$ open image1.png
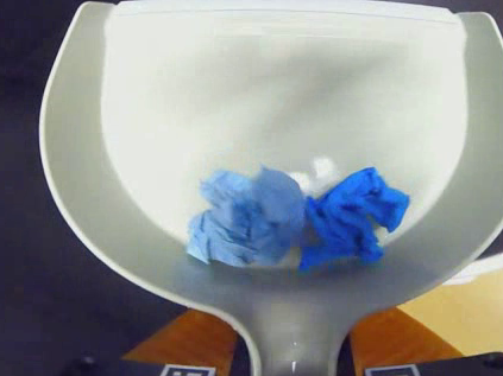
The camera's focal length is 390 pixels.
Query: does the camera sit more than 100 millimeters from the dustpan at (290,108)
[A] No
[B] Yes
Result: B
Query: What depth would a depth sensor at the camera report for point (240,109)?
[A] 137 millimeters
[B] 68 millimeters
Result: A
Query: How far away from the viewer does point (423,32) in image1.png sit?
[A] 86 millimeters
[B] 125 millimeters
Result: B
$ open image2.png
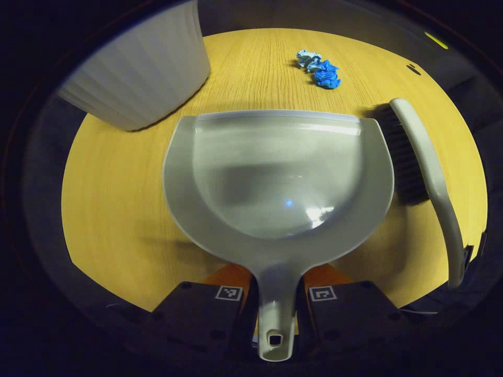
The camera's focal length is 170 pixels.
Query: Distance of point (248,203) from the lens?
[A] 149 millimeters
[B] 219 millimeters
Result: A
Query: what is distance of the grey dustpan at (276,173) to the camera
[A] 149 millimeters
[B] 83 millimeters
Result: A
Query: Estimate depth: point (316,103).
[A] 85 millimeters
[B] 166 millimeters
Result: B
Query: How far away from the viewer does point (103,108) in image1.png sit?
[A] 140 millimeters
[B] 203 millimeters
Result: A
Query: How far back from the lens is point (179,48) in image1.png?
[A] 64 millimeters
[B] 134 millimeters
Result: B
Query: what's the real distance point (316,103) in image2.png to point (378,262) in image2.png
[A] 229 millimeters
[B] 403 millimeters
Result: A
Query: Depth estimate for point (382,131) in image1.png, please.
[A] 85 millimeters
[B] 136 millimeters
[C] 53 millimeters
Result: B
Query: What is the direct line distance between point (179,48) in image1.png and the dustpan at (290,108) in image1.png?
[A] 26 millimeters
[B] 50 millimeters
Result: B
